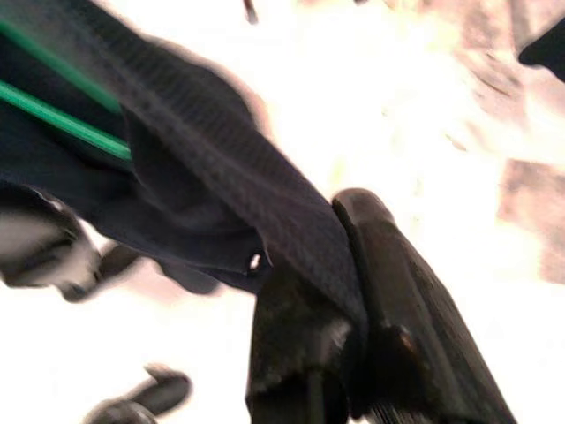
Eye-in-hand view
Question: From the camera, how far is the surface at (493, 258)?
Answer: Approx. 84.3 centimetres.

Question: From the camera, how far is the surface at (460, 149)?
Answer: Approx. 90.3 centimetres.

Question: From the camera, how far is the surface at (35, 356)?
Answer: Approx. 66.7 centimetres.

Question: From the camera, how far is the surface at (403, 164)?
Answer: Approx. 87.7 centimetres.

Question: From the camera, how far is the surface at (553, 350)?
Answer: Approx. 80.3 centimetres.

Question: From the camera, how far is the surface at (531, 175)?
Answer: Approx. 90.5 centimetres.

